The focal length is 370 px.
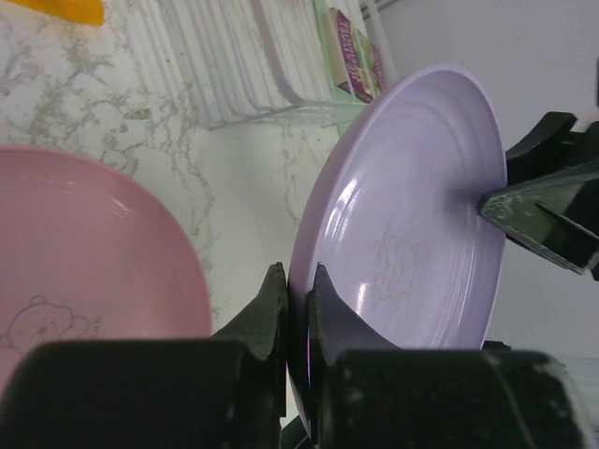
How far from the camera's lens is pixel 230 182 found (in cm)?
36.4

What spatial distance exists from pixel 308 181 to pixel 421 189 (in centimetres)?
29.3

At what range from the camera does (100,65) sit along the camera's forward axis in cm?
27.5

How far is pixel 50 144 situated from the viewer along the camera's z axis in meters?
0.234

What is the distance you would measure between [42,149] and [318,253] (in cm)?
17.7

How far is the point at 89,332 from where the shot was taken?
8.61 inches

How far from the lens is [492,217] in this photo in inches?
8.32

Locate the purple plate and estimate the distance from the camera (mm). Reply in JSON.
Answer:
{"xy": [412, 224], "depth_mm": 200}

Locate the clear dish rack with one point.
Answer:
[253, 65]

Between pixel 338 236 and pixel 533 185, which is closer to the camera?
pixel 338 236

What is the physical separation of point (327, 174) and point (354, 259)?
0.189ft

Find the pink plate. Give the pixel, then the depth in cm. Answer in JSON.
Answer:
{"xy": [84, 271], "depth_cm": 22.6}

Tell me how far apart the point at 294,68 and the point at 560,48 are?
54.7 centimetres

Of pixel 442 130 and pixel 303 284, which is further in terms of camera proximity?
pixel 442 130

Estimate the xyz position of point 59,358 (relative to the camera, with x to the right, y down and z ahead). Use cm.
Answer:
(-2.3, 1.2, 3.3)

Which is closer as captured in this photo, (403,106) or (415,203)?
(403,106)

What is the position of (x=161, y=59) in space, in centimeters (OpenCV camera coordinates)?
(-12.9, -14.9, 32.6)

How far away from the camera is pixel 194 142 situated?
33.5 cm

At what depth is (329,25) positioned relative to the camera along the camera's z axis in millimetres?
619

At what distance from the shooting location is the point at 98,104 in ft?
0.878
